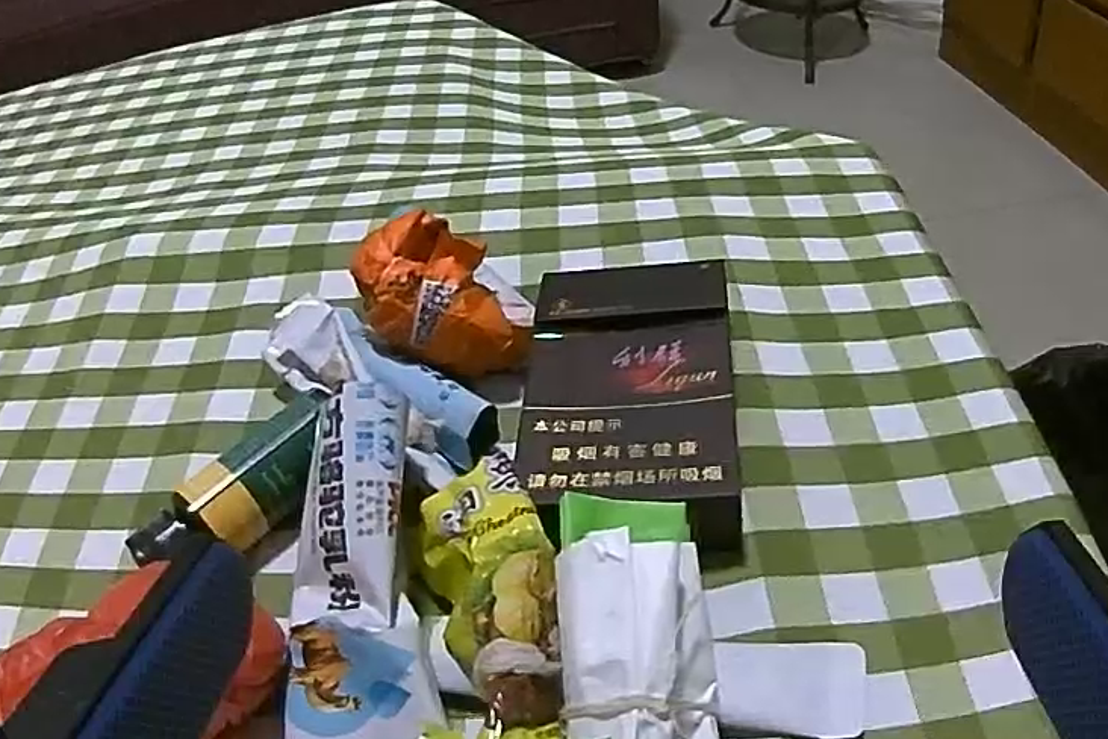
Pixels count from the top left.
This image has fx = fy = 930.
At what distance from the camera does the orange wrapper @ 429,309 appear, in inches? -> Close to 10.2 inches.
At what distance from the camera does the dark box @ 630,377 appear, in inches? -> Close to 9.6 inches.
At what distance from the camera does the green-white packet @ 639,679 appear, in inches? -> Close to 6.3 inches.
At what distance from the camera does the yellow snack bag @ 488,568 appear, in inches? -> Close to 7.4 inches.
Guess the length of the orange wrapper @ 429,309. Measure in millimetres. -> 54 millimetres or so.
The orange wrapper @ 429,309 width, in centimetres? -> Somewhere near 3.4 centimetres.
